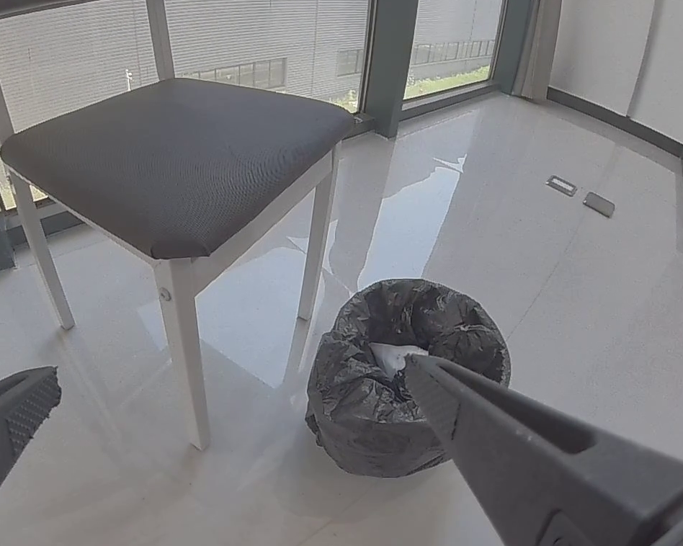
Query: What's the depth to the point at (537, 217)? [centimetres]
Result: 125.6 cm.
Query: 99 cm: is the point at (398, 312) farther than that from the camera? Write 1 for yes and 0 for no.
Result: 0
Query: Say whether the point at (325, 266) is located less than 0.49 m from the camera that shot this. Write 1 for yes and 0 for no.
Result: 0
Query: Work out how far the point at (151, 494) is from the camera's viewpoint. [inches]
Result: 19.3 in.
